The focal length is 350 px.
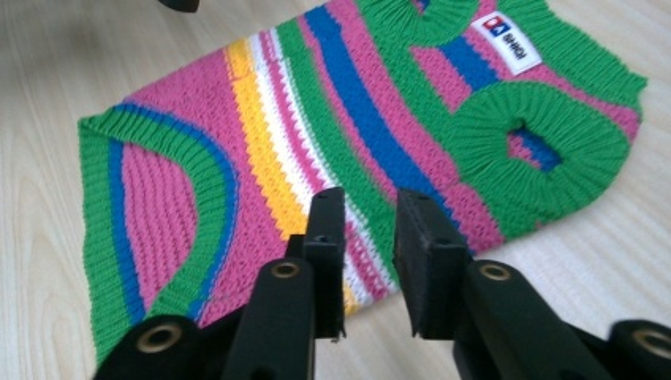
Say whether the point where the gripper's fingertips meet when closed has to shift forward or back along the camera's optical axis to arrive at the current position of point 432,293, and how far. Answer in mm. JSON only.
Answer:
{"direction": "back", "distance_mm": 41}

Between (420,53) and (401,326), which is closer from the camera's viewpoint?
(401,326)

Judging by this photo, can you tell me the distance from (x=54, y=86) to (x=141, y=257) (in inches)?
6.10

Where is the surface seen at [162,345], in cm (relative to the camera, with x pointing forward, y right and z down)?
(5.3, -2.7, 2.4)

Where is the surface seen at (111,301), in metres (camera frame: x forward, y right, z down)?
(0.162, -0.106, 0.053)

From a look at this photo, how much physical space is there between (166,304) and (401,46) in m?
0.17

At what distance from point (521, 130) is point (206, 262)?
0.501 ft

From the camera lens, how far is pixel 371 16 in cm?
18.6

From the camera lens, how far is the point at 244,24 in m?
0.22

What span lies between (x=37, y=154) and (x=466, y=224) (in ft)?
0.83

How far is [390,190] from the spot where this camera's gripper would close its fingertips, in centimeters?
3.9

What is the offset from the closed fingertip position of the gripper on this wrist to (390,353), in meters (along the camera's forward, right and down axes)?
(0.023, 0.013, 0.058)

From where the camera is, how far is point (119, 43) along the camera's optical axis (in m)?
0.23

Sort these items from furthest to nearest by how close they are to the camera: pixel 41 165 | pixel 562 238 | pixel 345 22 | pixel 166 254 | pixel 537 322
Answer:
pixel 41 165 > pixel 345 22 > pixel 166 254 > pixel 562 238 > pixel 537 322

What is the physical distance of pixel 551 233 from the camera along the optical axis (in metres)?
0.14

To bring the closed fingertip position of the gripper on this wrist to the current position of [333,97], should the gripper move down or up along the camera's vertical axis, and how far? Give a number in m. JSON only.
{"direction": "up", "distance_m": 0.053}

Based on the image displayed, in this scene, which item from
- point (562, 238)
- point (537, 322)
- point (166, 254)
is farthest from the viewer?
point (166, 254)

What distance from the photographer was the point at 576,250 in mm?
135

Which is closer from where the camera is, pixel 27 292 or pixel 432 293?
pixel 432 293

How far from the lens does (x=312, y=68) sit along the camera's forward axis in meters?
0.18

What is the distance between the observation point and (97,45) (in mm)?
239

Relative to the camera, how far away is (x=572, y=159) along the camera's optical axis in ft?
0.47

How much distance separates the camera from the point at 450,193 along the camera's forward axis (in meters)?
0.14

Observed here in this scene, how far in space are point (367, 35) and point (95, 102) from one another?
0.18 metres

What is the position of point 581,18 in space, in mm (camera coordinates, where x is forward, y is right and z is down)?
(170, 123, -85)

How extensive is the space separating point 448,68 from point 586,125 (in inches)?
2.58

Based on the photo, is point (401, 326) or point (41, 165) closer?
point (401, 326)
